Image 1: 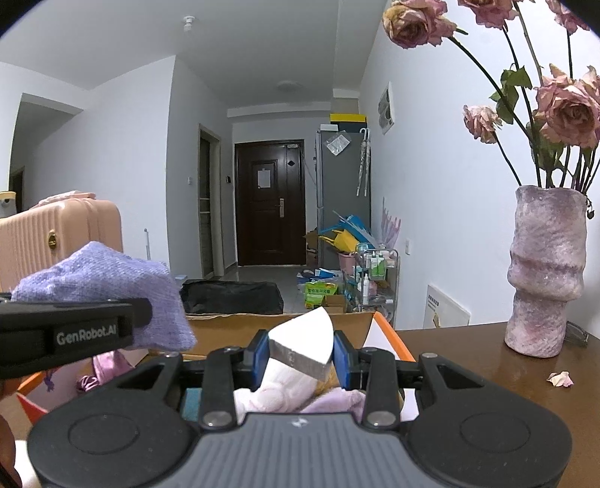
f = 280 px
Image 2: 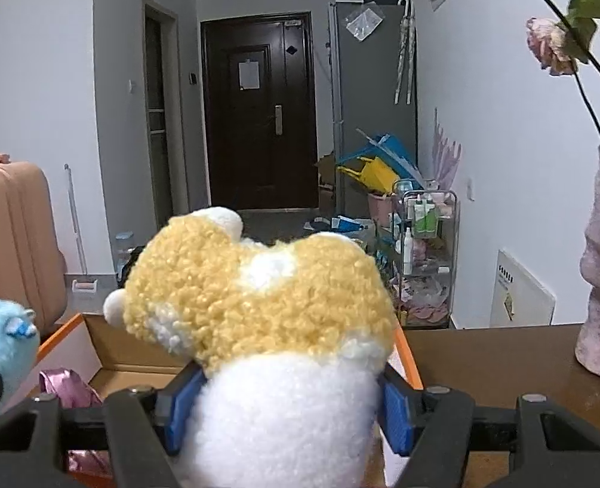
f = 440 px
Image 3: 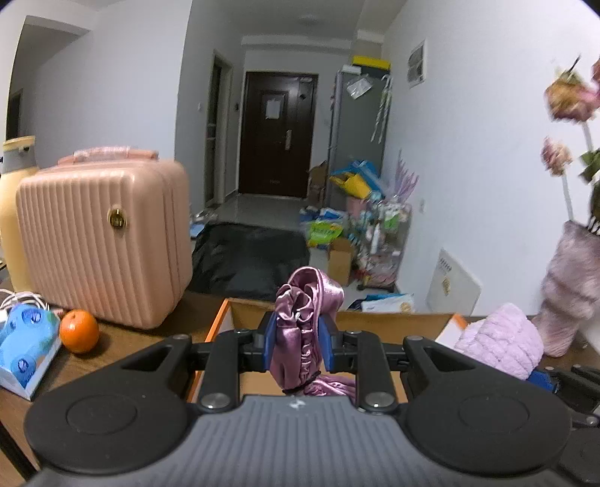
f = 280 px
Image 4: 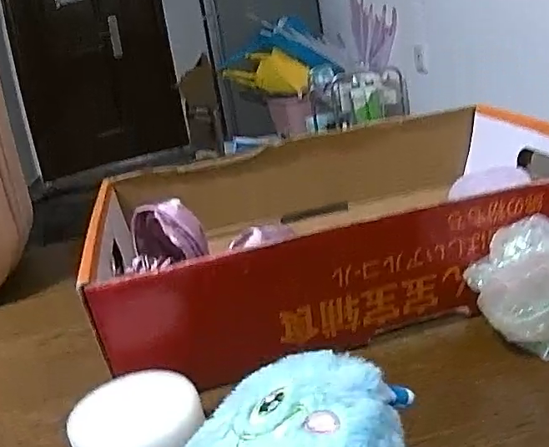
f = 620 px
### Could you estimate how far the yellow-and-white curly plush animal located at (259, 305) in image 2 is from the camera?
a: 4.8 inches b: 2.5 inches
a

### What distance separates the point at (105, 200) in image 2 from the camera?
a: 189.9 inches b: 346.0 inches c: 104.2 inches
c

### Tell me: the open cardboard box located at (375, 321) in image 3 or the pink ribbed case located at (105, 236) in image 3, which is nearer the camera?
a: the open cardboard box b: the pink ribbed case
b

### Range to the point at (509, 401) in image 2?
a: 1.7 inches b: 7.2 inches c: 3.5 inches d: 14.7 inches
d

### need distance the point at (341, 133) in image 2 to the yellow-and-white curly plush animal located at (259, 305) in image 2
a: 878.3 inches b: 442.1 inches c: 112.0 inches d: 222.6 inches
c

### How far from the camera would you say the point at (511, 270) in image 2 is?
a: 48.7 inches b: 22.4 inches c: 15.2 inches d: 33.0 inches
a

